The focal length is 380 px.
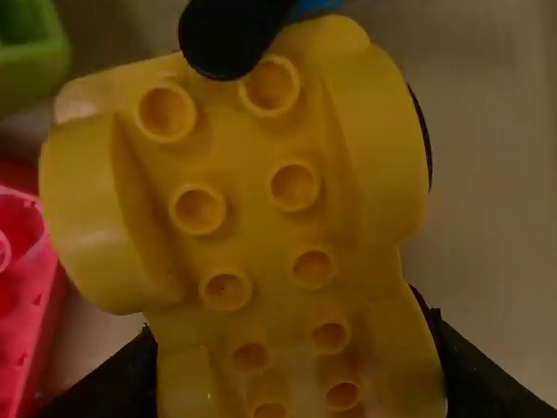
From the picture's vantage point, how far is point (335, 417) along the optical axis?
76 mm

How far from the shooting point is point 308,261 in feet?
0.21

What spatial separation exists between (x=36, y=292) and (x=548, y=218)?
0.13m

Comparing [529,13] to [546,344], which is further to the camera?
[546,344]

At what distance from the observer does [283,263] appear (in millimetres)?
65

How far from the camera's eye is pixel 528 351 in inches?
4.61

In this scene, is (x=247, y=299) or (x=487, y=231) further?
(x=487, y=231)

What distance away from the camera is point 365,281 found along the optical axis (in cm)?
6.9

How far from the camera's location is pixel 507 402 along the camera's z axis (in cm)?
5.6

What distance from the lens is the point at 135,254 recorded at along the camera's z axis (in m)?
0.06

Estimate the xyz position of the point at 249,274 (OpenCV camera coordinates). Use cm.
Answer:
(-0.5, 1.1, 6.5)

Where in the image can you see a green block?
[16, 60]

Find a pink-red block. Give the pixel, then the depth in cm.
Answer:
(7,291), 8.6 cm

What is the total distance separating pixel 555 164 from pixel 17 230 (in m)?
0.13

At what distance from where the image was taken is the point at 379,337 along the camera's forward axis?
70mm

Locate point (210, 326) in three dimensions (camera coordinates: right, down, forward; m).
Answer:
(-0.012, 0.021, 0.068)

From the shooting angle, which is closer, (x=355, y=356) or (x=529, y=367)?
(x=355, y=356)

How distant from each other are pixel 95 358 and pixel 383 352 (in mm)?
78

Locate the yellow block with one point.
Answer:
[252, 195]
